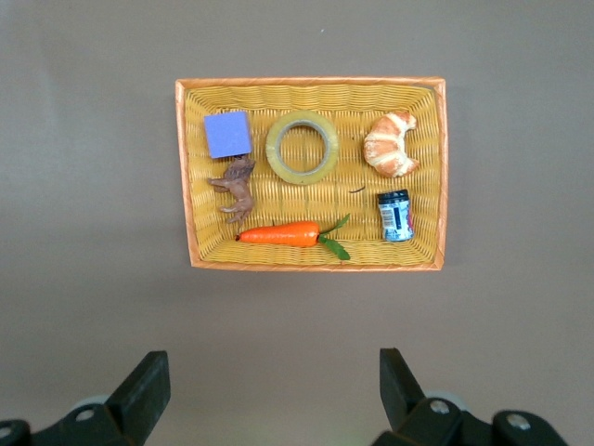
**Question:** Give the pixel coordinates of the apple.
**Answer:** Can't see any apple.

**Question:** Compute the depth of the tape in camera coordinates.
**Answer:** 58.8 centimetres.

**Question:** Along the optical axis, what's the offset from pixel [526, 428] to pixel [6, 224]?
**Answer:** 53.0 centimetres.

**Question:** So how far away from us is pixel [556, 36] in this picture?
**Answer:** 55.0 centimetres.

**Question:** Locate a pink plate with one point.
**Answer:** Pink plate not visible.

